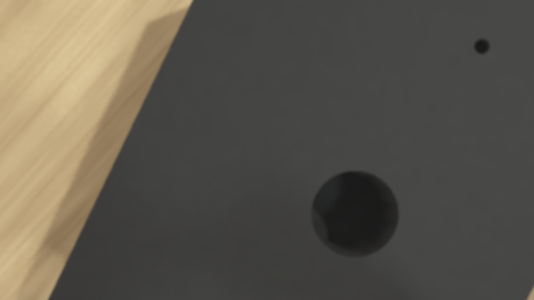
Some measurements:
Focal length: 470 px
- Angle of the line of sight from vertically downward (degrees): 5 deg
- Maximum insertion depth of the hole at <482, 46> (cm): 0.5 cm
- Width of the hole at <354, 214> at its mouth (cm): 2.4 cm
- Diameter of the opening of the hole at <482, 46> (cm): 0.4 cm
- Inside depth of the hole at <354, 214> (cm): 2.5 cm
